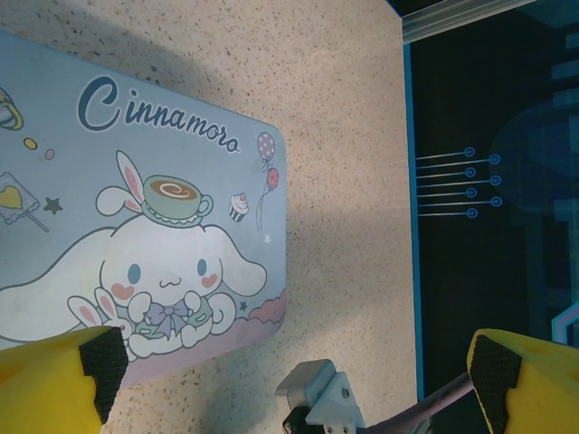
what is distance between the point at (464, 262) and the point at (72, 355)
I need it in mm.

Best guess: 677 mm.

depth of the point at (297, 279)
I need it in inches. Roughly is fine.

Maybe 14 in.

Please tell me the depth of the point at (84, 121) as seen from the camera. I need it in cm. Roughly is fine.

I'd estimate 13 cm.

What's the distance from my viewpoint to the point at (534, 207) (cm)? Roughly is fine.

It's roughly 58 cm from the lens.

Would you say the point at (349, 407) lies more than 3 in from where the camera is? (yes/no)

yes

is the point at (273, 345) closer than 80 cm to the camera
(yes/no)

yes

